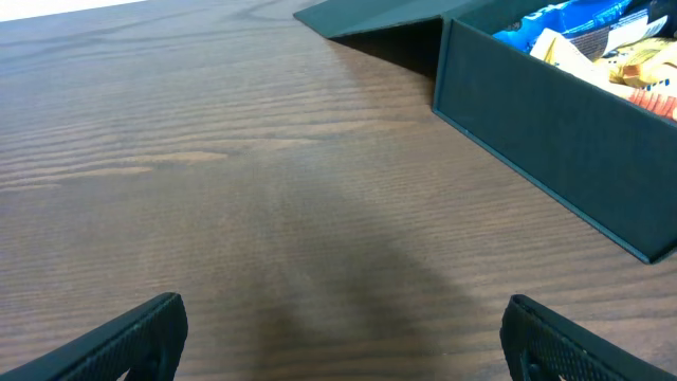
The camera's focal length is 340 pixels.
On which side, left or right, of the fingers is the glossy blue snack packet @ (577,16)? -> right
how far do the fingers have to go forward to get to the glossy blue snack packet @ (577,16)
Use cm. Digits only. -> 24.6
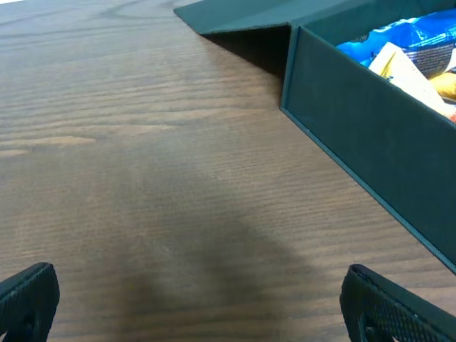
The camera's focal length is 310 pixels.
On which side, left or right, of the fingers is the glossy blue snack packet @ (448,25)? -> right
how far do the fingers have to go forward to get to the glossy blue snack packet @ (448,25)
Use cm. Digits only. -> 23.5
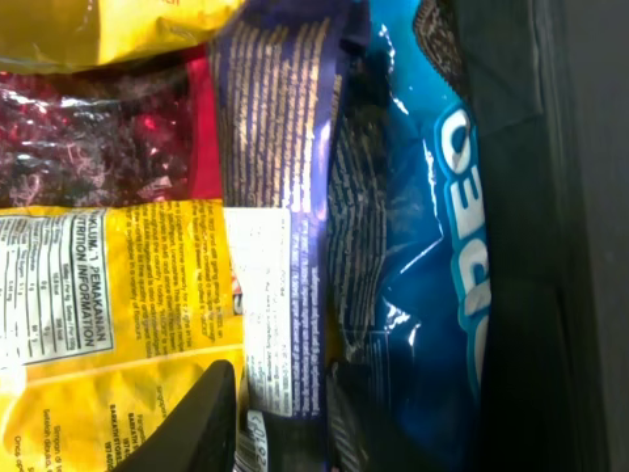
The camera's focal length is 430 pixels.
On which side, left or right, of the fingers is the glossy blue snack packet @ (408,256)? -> right
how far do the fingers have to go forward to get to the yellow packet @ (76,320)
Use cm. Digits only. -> 1.9
